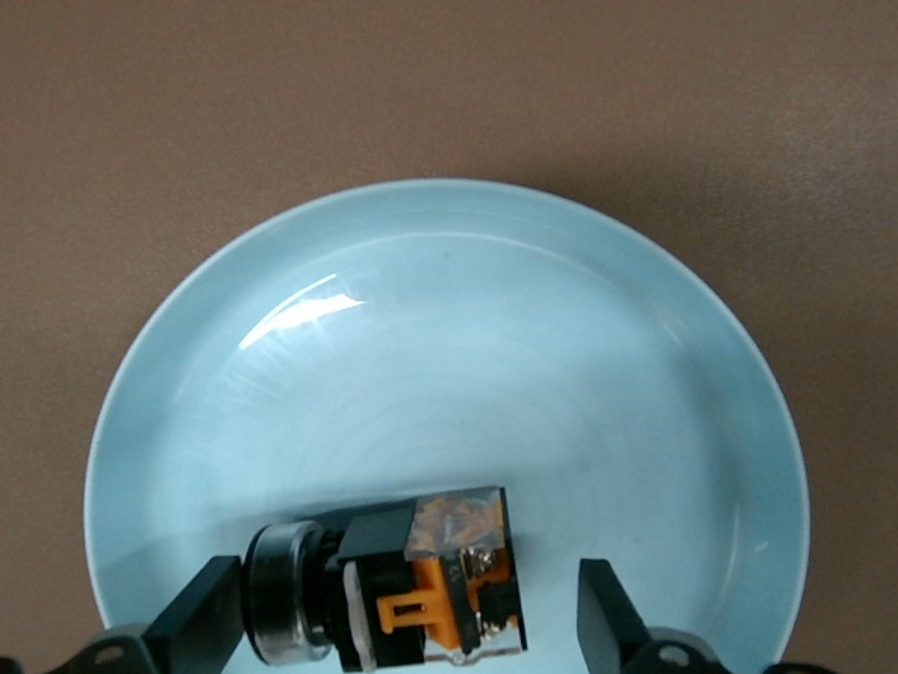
Query: From the fingertips, how would one move along the gripper's axes to arrive at the pale blue plate at pixel (456, 333)? Give it in cm. Roughly is fine.
Result: 1 cm right / 7 cm up / 0 cm back
Query: how far do my fingers have to go to hit the orange switch at pixel (427, 585), each way
Give it in cm. Roughly is fine.
Result: 1 cm right / 2 cm up / 3 cm back
